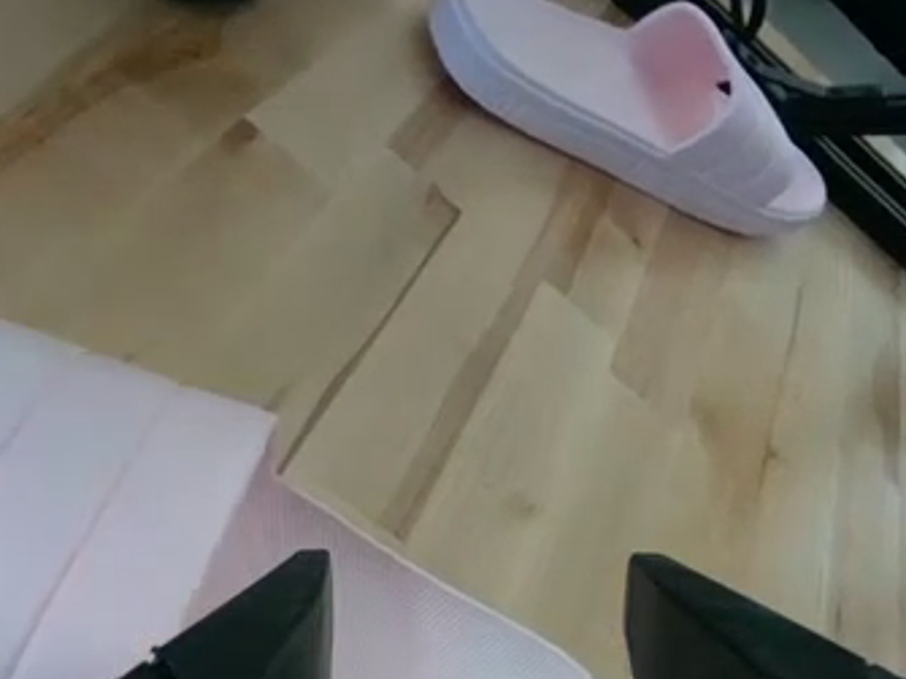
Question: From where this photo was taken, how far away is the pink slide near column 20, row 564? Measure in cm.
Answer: Around 15.9 cm.

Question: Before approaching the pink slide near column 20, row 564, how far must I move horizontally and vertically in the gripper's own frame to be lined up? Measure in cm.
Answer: Left by 8.0 cm, down by 2.1 cm.

